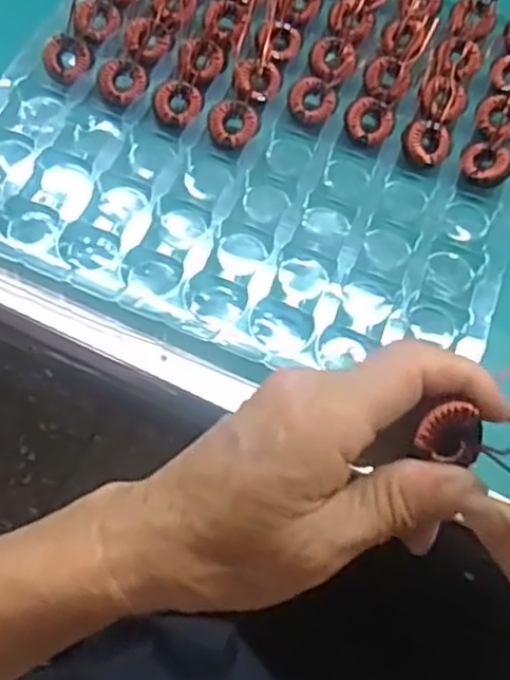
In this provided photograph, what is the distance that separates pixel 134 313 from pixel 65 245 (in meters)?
0.055

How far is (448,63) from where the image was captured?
0.421 m

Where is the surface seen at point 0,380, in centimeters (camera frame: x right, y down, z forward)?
(-36.7, 5.7, 108.4)

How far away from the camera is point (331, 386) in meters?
0.237

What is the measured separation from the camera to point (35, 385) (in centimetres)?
109.0

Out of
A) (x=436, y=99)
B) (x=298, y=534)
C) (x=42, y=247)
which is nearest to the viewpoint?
(x=298, y=534)

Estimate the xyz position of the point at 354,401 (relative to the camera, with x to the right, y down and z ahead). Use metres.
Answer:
(0.031, 0.019, 0.234)

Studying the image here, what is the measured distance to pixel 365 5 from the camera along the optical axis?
0.436 meters

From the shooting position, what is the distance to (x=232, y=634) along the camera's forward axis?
16.84 inches

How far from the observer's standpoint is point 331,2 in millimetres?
435

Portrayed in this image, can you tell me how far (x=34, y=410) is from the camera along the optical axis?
1.087m

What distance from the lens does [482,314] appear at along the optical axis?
1.195ft

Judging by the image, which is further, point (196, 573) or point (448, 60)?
point (448, 60)

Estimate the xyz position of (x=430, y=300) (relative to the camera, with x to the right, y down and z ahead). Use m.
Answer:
(0.089, -0.021, 0.379)

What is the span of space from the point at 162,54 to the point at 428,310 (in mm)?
208

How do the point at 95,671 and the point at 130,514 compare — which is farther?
the point at 95,671

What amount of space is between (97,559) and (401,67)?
313mm

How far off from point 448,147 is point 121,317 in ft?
0.663

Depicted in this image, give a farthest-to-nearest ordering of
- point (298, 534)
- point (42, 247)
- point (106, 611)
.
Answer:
point (42, 247)
point (106, 611)
point (298, 534)

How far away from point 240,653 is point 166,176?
25.7 centimetres

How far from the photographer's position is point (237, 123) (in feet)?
1.322

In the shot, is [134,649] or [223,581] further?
[134,649]
